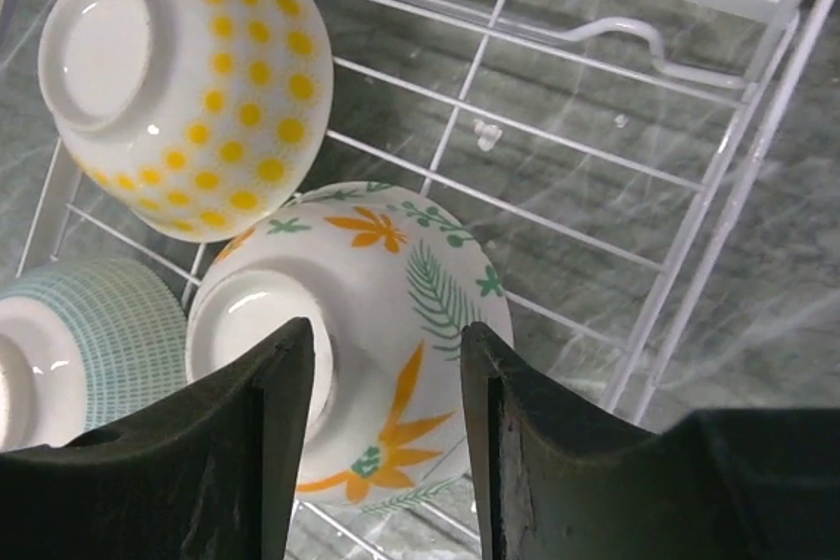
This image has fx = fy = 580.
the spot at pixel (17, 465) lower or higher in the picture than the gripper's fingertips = lower
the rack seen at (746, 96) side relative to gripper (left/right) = right
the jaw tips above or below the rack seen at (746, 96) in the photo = below
